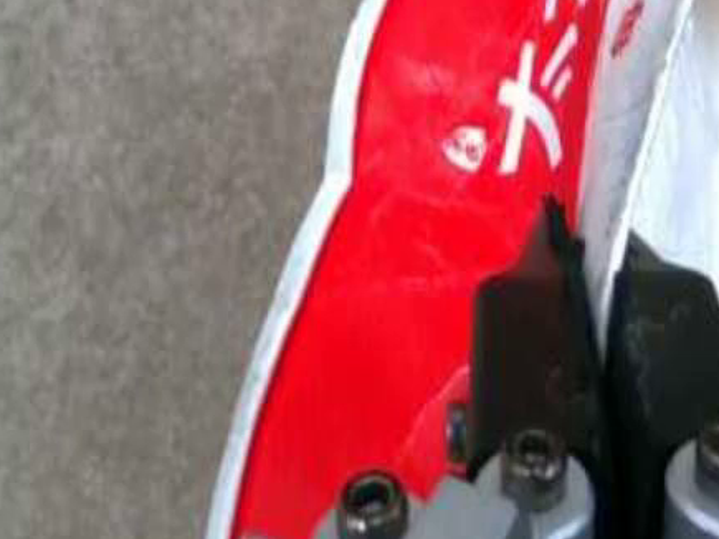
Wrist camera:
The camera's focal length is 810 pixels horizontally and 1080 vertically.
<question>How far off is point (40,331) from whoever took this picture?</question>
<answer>27.6 cm</answer>
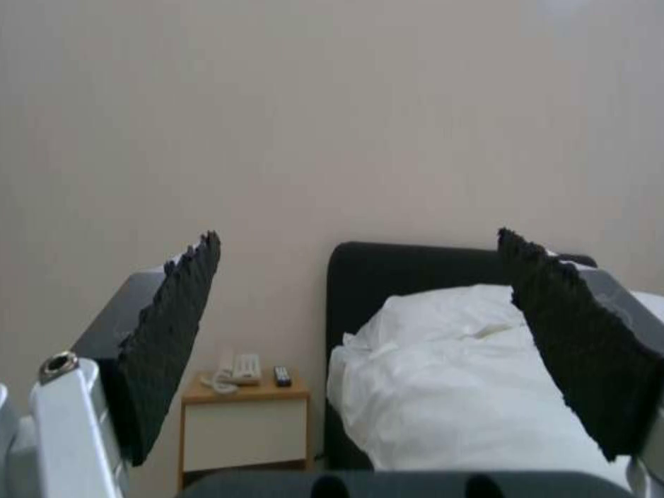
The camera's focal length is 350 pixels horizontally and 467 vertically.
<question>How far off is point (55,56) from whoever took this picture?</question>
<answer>121.9 cm</answer>
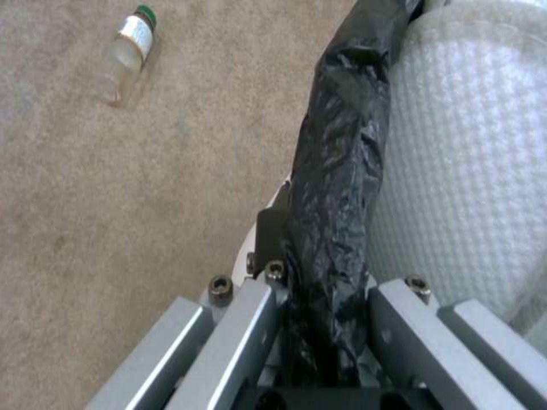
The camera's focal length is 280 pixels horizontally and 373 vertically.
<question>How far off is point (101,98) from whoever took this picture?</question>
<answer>46.9 cm</answer>
